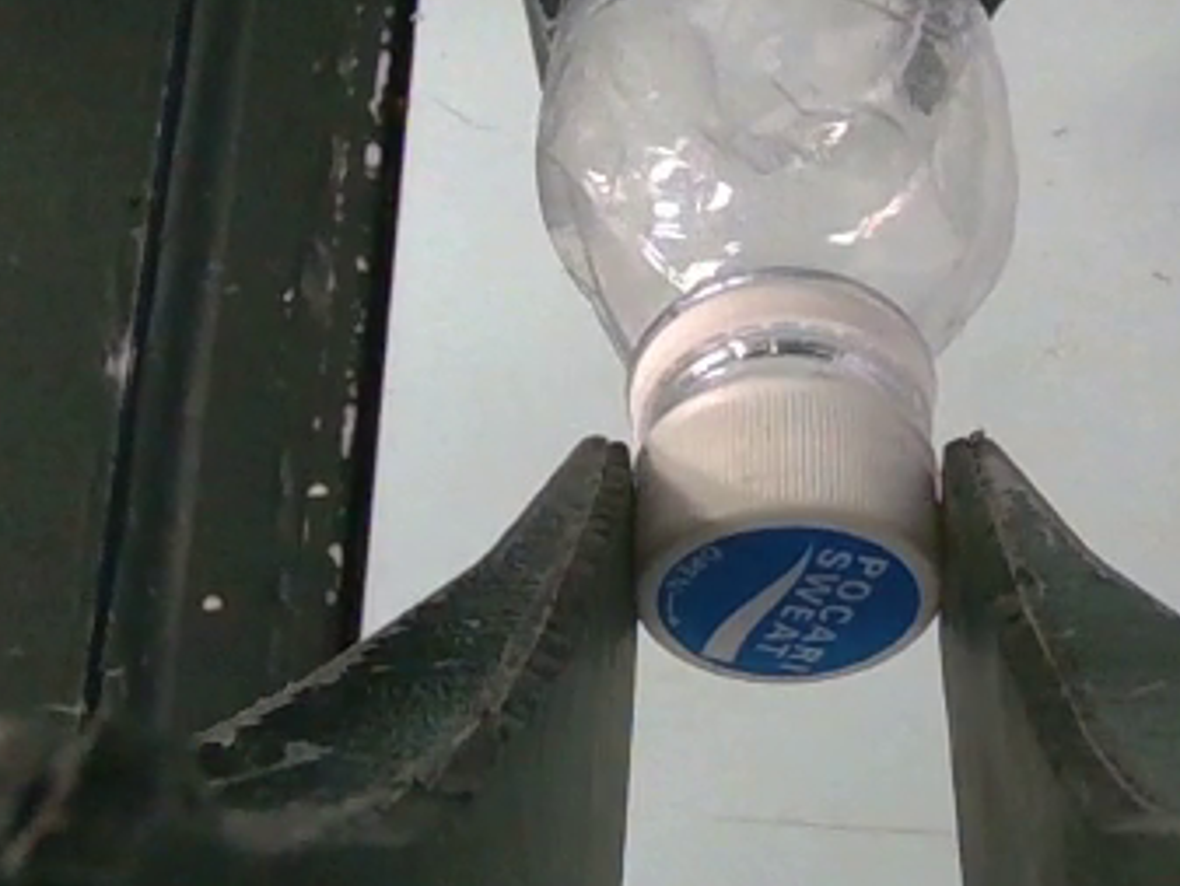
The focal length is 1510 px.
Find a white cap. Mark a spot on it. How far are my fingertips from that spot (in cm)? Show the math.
Where the fingertips would meet: at (789, 471), depth ≈ 14.9 cm
White cap: at (789, 460), depth ≈ 13.4 cm
Forward = object depth - fingertip depth = 13.4 - 14.9 = -1.5 cm
Right of the fingertips ≈ 0.0 cm
Down from the fingertips ≈ -0.3 cm
Distance = √(forward² + right² + down²) = √((-1.5)² + 0.0² + (-0.3)²) = 1.5 cm
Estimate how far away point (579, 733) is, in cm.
10.7
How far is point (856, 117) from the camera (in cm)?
16.3
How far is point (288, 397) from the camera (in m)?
0.407
